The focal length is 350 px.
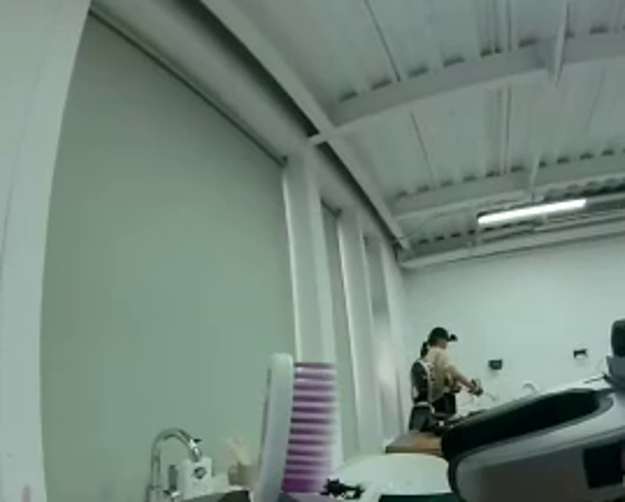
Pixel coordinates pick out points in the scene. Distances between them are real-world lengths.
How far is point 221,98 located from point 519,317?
4.30 meters

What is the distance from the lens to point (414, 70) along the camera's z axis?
7.230ft

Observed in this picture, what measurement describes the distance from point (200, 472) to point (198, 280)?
73.8 cm

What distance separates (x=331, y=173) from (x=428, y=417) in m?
2.25

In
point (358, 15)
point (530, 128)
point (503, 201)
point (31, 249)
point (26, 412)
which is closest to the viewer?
point (26, 412)

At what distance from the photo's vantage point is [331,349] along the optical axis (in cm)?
202.0

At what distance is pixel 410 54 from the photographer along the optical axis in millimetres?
2072

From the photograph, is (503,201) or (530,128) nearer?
(530,128)

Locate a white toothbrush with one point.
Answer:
(277, 428)

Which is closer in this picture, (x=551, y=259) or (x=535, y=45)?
(x=535, y=45)

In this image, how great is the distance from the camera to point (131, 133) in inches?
46.90

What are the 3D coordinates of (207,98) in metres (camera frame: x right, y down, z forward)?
(-0.510, -0.795, 1.722)

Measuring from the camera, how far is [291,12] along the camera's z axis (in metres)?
1.72

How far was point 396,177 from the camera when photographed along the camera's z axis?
348.3cm

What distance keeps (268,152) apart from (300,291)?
0.92m

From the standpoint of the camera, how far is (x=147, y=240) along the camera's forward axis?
3.736 ft

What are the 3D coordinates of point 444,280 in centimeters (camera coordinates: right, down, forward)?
(177.9, 35.3, 465.2)

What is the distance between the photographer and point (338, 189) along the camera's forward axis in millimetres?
2930
